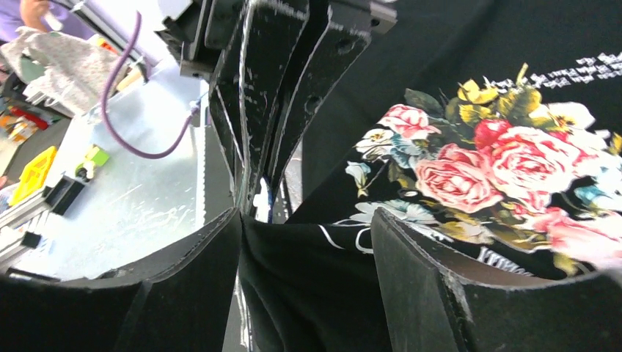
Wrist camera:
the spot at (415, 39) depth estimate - 15 inches
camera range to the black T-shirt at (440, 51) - 13 inches
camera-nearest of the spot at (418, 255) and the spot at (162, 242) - the spot at (418, 255)
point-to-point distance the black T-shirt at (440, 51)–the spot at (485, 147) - 6 inches
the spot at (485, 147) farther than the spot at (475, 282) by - 8 inches
